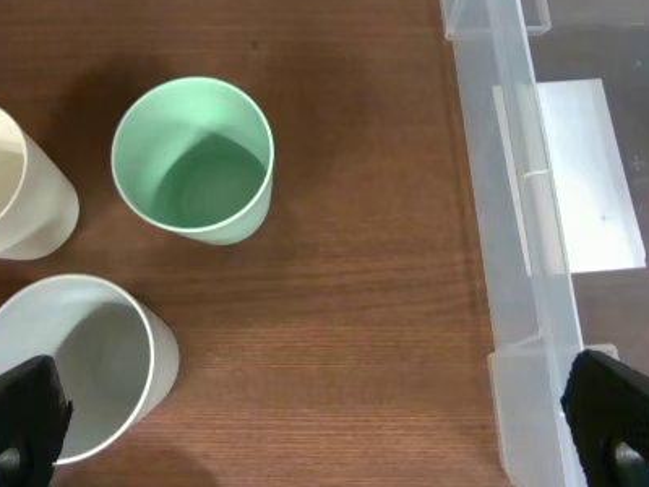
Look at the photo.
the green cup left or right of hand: left
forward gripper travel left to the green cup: 0.225 m
